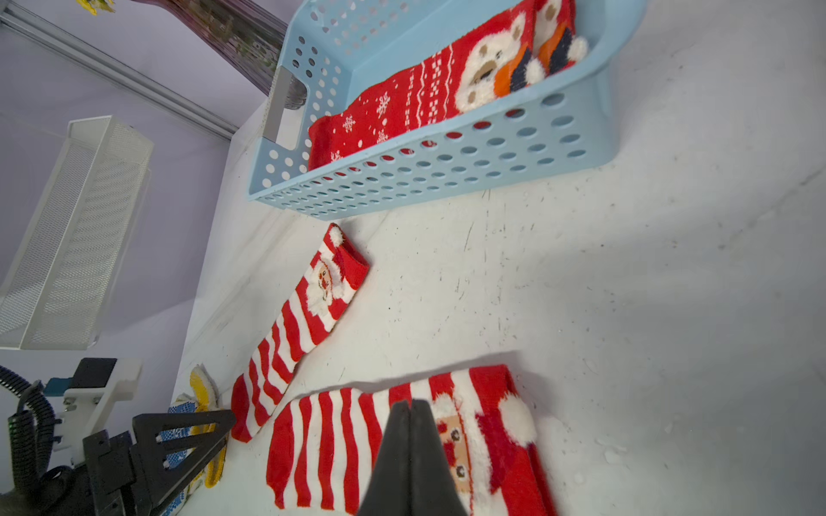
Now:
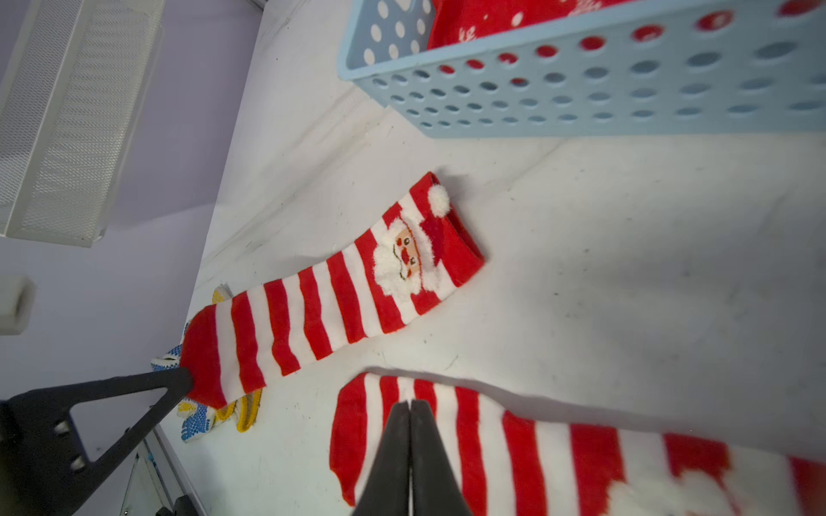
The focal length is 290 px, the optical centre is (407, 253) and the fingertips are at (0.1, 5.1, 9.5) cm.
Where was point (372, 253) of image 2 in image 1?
[305, 291]
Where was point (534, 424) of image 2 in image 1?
[372, 395]
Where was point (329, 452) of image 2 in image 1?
[266, 471]
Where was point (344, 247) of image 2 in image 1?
[289, 296]
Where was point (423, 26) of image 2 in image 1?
[307, 155]
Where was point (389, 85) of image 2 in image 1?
[283, 196]
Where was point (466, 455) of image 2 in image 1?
[347, 435]
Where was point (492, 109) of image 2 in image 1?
[358, 197]
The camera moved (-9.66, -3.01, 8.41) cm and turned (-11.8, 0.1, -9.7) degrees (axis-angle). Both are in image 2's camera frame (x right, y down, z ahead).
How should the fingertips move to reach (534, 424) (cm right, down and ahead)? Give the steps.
Match in image 1: (372, 395)
Lens distortion: small
With the camera's turn undone = (372, 395) rotated by (11.8, -0.1, 9.7) degrees = (357, 320)
Parallax in x = 357 - 534 = -177 px
Pixels from centre = 357 - 407 = -50 px
Depth = (focal length × move right - pixels from centre × move ahead) / parallax = (290 × (-9.66) - (-50) × 8.41) / (-177) = (-2801.4 - (-420.5)) / (-177) = -2380.9 / (-177) = 13.5 cm
Right of the camera ≈ 5.9 cm
Down from the camera ≈ 7.5 cm
From the fingertips = (right, down, depth) - fingertips = (5.9, 7.5, 13.5) - (0.1, 5.1, 9.5) = (5.8, 2.4, 4.0) cm
Between the fingers? no
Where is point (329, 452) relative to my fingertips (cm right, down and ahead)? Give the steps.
Match in image 1: (266, 471)
Lens distortion: small
With the camera's turn undone = (266, 471) rotated by (11.8, -0.1, 9.7) degrees = (255, 367)
Parallax in y = 367 - 452 = -85 px
Pixels from centre = 367 - 253 = 114 px
Depth = (focal length × move down - pixels from centre × move ahead) / parallax = (290 × (-3.01) - 114 × 8.41) / (-85) = (-872.9 - 958.74) / (-85) = -1831.64 / (-85) = 21.5 cm
Right of the camera ≈ -5.8 cm
Down from the camera ≈ 13.8 cm
From the fingertips = (right, down, depth) - fingertips = (-5.8, 13.8, 21.5) - (0.1, 5.1, 9.5) = (-5.9, 8.7, 12.0) cm
Between the fingers? no
